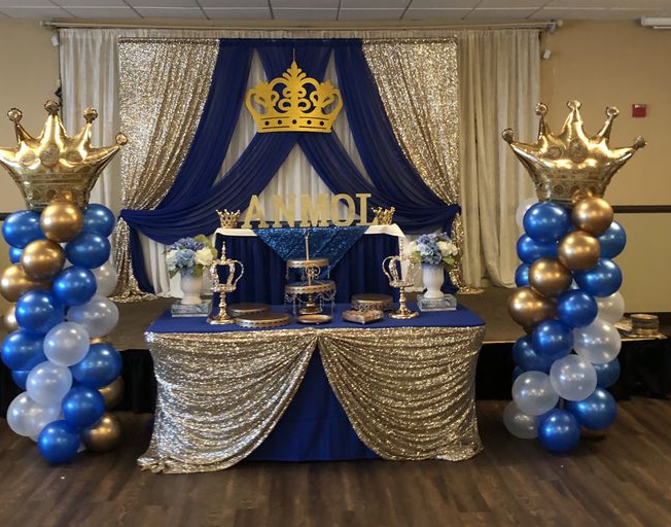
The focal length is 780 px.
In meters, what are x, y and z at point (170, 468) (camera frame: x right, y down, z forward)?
(-0.85, 1.05, 3.96)

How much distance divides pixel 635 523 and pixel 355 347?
4.89 feet

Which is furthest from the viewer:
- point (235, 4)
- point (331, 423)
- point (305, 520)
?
point (235, 4)

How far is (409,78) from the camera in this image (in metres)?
7.18

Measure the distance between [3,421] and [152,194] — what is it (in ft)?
9.25

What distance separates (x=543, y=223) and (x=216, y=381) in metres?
1.85

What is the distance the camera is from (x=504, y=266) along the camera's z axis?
24.3ft

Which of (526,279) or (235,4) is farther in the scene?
(235,4)

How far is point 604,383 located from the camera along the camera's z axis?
4273 millimetres

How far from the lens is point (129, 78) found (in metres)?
7.06

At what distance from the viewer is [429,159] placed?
723 cm

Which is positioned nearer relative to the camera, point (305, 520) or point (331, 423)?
point (305, 520)

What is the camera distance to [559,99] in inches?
291

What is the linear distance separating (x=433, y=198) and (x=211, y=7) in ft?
8.47

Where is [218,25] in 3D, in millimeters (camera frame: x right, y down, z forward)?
(-1068, -2178, 7137)

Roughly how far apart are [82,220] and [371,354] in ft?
5.40

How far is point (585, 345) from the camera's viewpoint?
408 cm

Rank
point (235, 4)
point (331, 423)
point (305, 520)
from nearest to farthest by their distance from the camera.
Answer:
point (305, 520), point (331, 423), point (235, 4)

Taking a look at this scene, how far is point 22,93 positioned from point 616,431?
18.8 feet

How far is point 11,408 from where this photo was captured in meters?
4.07

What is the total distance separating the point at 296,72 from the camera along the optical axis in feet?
23.4

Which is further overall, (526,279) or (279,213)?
(279,213)

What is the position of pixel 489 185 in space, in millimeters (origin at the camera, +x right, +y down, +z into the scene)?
(1452, -733, 7360)
